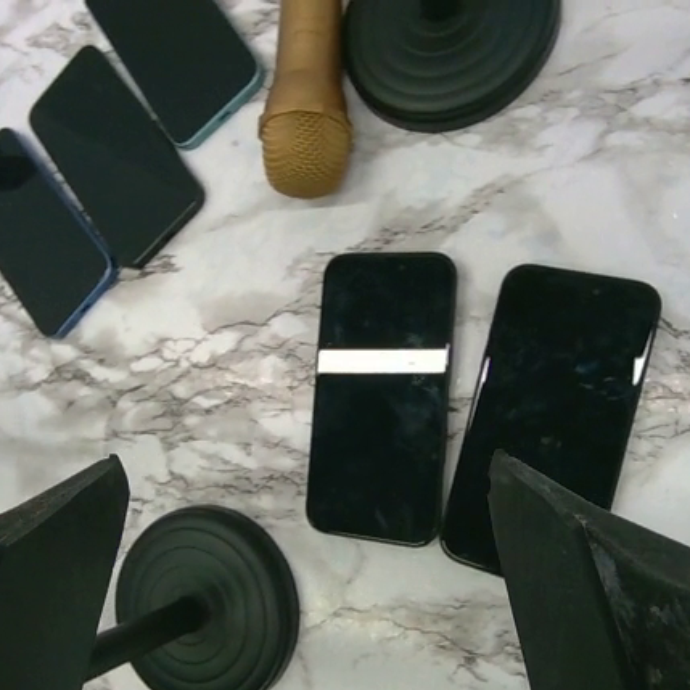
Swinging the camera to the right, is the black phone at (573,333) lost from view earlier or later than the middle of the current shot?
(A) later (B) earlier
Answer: (A)
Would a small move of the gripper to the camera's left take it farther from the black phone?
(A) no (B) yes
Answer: (B)
